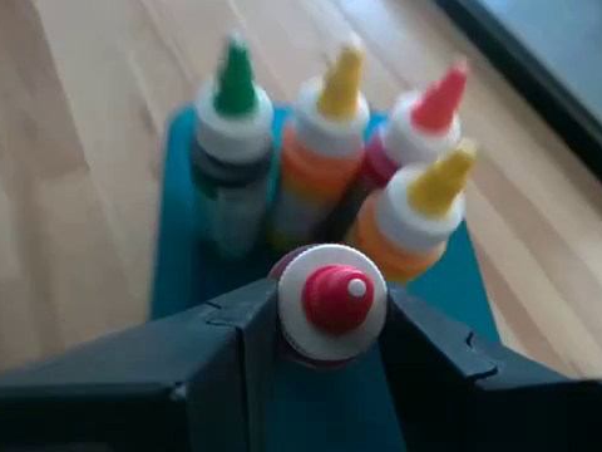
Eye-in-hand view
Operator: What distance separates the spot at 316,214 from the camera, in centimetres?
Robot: 18.7 cm
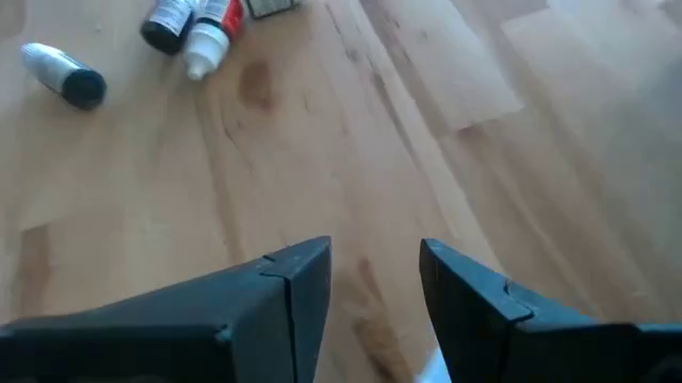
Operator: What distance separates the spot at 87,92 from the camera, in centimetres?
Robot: 16.6 cm
